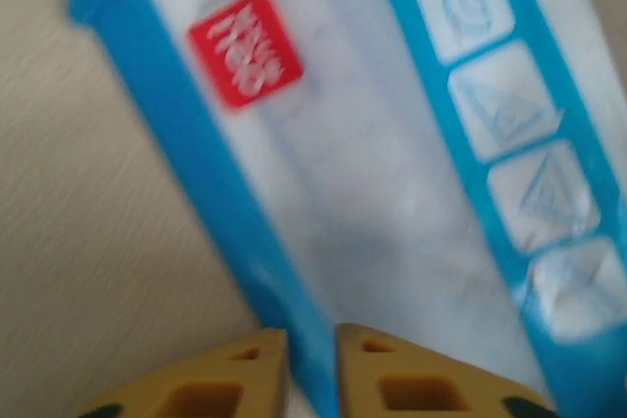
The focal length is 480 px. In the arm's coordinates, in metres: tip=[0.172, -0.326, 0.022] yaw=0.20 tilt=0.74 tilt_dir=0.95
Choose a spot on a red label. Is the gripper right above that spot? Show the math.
Red label: pixel (246, 48)
Going straight down, the gripper lands at: (295, 340)
Error right in the image ≈ -0.013 m
Error up in the image ≈ 0.058 m
Image right, in the arm's axes = (cos(yaw), sin(yaw)) = (cos(0.20), sin(0.20)) = (0.980, 0.199)
Image up, in the arm's axes = (-sin(yaw), cos(yaw)) = (-0.199, 0.980)
Move = error right × image right + error up × image up = -0.013 × (0.980, 0.199) + 0.058 × (-0.199, 0.980) = (-0.024, 0.054) m
New position = tip + move = (0.172, -0.326) + (-0.024, 0.054) = (0.148, -0.272) m
Length of the move = √((-0.024)² + 0.054²) = 0.059 m
Lined up (within 0.02 m)? 0.059 ≥ 0.02, so no
